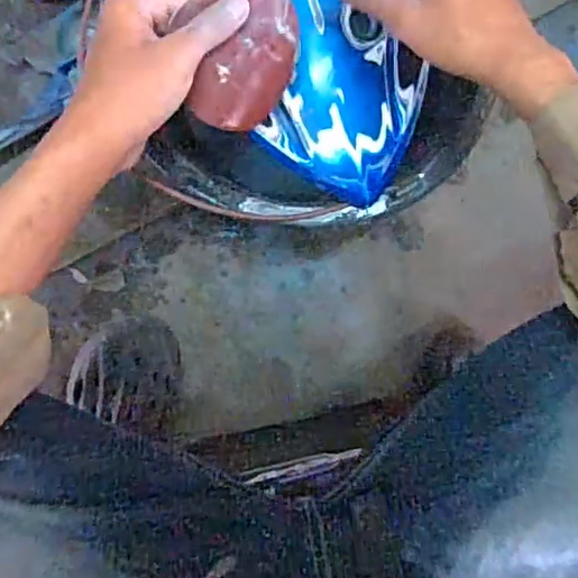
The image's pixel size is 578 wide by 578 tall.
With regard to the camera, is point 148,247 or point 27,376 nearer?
point 27,376

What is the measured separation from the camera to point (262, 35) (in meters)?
0.398

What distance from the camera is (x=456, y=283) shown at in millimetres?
825

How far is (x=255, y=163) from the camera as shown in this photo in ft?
1.609

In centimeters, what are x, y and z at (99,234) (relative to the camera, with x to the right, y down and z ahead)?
(-21.8, -7.0, 76.8)

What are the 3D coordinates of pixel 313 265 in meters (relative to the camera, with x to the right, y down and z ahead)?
(0.031, -0.034, 0.787)

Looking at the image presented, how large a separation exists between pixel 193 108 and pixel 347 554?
0.301m

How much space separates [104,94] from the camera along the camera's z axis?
359mm

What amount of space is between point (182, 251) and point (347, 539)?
42.0 cm

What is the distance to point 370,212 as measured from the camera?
49.9 cm

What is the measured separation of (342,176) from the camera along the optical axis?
48.7cm

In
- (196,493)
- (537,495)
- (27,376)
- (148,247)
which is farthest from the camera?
(148,247)

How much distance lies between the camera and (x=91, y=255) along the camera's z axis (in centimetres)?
77.0

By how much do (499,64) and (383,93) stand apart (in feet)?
0.437

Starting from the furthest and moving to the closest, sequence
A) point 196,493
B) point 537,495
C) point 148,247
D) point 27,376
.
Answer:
1. point 148,247
2. point 196,493
3. point 537,495
4. point 27,376

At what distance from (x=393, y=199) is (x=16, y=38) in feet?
1.640

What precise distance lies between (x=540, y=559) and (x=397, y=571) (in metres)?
0.086

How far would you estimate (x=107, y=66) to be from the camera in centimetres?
36.1

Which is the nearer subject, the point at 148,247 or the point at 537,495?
the point at 537,495

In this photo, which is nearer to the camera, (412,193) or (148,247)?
(412,193)

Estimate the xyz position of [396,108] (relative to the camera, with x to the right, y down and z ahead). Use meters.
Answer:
(0.084, -0.142, 0.487)

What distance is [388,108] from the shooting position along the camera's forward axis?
0.483 m

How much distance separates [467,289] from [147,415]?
0.405 m
